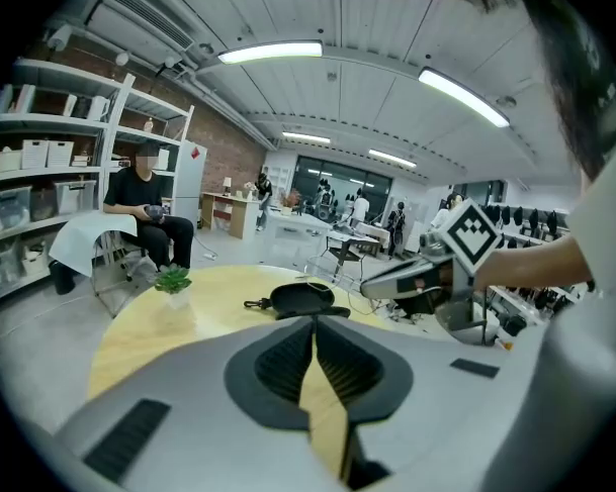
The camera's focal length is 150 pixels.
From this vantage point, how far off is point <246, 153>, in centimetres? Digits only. 372.3
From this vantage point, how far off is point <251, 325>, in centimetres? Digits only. 26.9
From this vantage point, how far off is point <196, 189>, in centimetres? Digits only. 204.1
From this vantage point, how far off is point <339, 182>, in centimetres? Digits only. 431.4
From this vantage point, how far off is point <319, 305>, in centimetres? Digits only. 35.9
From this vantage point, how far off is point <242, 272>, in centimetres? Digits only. 44.1
